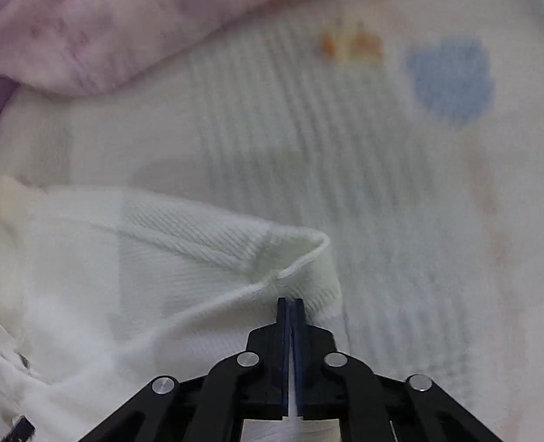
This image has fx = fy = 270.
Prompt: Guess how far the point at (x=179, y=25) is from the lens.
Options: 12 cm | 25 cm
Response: 12 cm

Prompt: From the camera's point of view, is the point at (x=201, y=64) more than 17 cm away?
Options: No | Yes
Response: No

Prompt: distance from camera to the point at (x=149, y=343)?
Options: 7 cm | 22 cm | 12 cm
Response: 12 cm

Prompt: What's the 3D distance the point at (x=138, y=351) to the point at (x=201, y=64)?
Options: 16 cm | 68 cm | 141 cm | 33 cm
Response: 16 cm

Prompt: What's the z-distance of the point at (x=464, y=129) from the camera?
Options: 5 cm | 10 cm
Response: 10 cm

